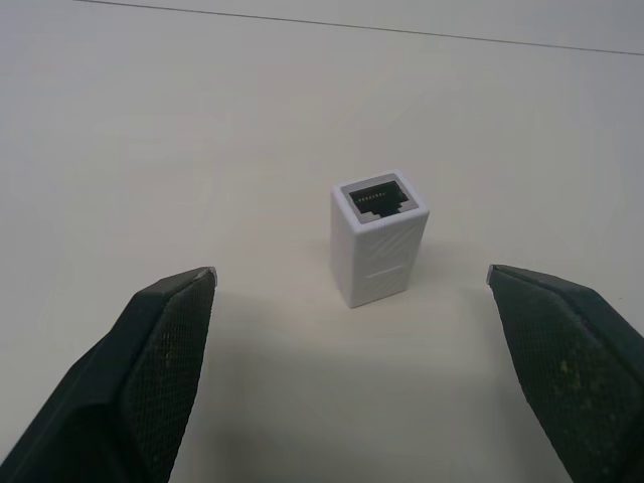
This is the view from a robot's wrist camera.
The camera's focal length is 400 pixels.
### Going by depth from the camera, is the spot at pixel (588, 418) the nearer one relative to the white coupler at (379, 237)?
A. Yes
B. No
A. Yes

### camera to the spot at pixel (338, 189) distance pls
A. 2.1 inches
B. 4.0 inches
B. 4.0 inches

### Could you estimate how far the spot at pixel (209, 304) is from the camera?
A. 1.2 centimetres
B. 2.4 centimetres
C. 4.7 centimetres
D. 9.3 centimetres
D. 9.3 centimetres

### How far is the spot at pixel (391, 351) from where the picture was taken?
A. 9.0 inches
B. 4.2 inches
B. 4.2 inches

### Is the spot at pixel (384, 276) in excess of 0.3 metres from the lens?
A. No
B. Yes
A. No

